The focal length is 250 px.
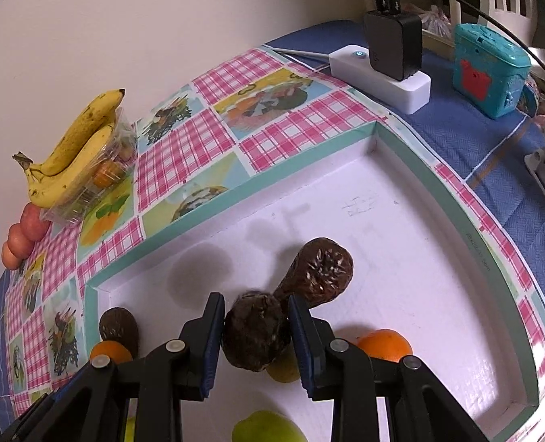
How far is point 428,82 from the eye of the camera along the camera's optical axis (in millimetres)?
179

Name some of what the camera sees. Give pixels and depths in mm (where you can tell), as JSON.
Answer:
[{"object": "dark avocado", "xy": [254, 334], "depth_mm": 94}, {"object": "white power strip", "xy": [380, 77], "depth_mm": 194}, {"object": "teal toy", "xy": [488, 68]}]

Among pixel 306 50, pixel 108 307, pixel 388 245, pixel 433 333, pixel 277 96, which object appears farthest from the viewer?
pixel 306 50

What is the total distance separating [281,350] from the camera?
0.097 meters

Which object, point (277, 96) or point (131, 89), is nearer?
point (277, 96)

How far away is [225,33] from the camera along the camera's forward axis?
32.8 centimetres

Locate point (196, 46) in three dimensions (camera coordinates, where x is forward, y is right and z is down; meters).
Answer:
(0.326, -0.121, -0.297)

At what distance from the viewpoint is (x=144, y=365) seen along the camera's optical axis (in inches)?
2.29

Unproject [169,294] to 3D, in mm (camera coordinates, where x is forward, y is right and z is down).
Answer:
(178, -82, 58)

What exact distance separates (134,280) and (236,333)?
0.148 m

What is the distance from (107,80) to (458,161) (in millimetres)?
483

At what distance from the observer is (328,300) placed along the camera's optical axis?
128 millimetres

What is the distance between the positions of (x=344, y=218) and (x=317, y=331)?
97 mm

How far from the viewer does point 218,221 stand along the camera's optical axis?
0.607 ft

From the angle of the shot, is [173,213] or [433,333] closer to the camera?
[433,333]

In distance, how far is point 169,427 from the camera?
0.038 m

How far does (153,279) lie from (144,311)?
2.9 cm

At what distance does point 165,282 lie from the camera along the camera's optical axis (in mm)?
184
